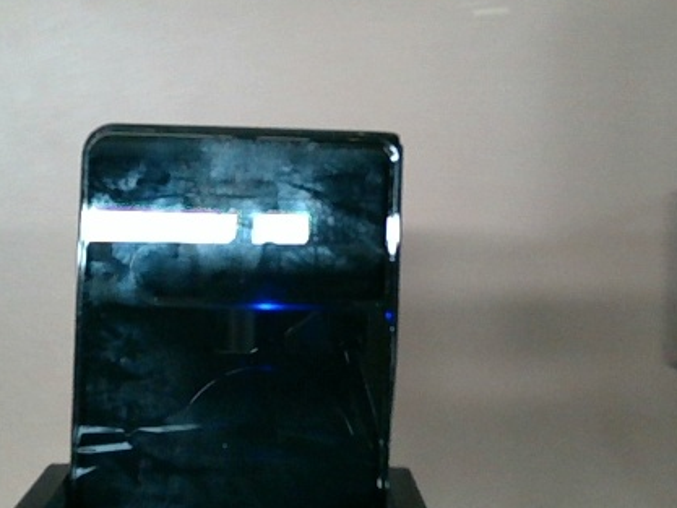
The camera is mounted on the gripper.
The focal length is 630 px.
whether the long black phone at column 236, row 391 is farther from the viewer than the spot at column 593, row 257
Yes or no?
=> No.
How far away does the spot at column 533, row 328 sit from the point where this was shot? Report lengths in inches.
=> Approx. 12.6 inches.
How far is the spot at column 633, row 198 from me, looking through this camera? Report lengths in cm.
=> Approx. 32.1 centimeters.
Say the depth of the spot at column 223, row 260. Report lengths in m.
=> Approx. 0.134 meters.
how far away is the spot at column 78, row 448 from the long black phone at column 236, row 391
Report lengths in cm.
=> Approx. 3.7 centimeters.
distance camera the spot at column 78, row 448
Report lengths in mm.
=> Approx. 132 millimeters.
